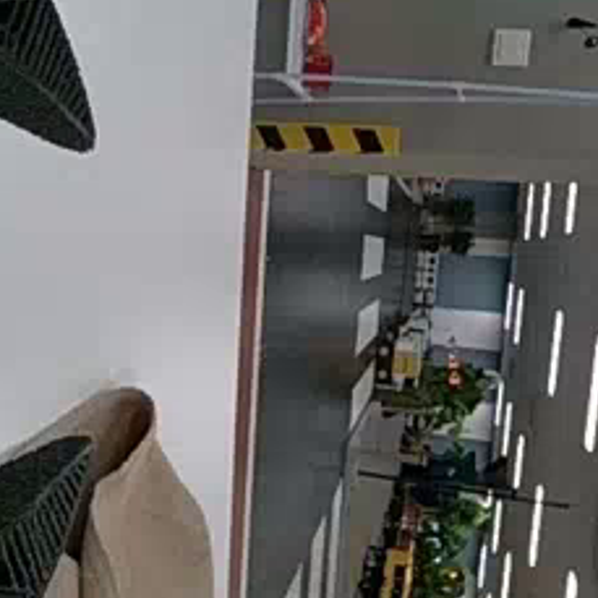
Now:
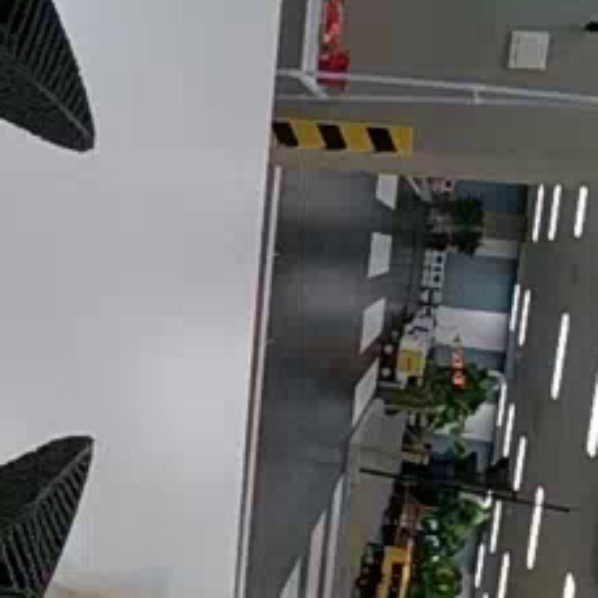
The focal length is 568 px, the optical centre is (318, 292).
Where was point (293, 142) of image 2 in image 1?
[281, 145]
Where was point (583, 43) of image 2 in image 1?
[564, 39]
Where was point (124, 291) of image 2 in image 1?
[99, 287]
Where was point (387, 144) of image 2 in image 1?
[374, 145]
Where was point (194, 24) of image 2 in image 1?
[165, 21]
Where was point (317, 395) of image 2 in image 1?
[314, 399]
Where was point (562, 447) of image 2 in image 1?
[560, 444]
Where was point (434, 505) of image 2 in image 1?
[435, 506]
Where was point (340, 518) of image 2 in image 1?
[341, 521]
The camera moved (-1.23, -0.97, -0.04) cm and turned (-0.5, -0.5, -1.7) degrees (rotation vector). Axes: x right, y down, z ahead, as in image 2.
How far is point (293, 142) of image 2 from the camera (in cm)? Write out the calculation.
In image 1: (281, 145)
Lens distortion: small
Without the rotation = (281, 145) rotated by (0.5, 0.5, 1.7) degrees = (290, 139)
Parallax in x = 290 - 293 = -3 px, too small to triangulate
Depth by eye ≈ 219.0 cm
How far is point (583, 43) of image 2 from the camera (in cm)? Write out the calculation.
In image 1: (564, 39)
Lens distortion: small
Without the rotation = (564, 39) rotated by (0.5, 0.5, 1.7) degrees = (578, 40)
Parallax in x = 578 - 583 = -5 px, too small to triangulate
Depth by eye ≈ 189.7 cm
